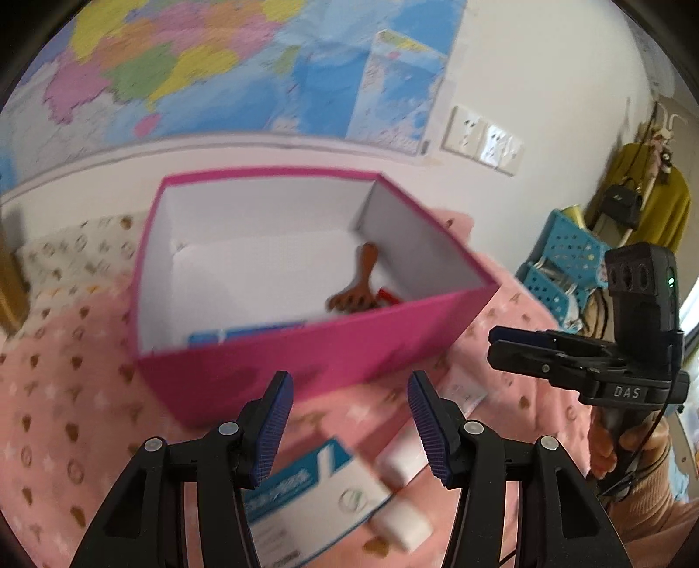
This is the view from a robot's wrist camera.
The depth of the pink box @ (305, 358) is 160 mm.
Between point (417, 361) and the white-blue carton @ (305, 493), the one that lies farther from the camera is point (417, 361).
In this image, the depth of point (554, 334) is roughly 173 mm.
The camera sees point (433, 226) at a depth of 291 mm.
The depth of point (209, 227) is 297 mm.
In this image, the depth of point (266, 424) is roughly 77 mm.
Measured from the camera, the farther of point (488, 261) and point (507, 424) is point (488, 261).
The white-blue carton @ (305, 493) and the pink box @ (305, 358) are 92 mm apart.
